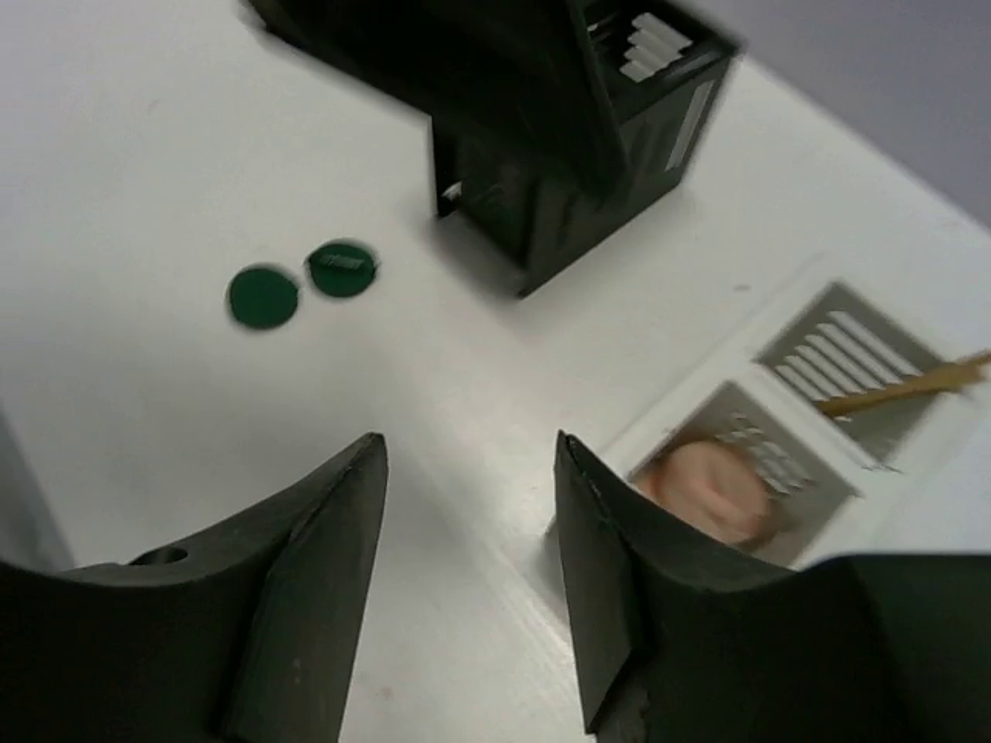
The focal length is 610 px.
Sorting the image centre and the dark green disc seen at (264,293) by x descending, which comes first, the centre or the object? -> the centre
In which direction, left or right, would the dark green disc travel across the frame if it were taken away from the middle? -> left
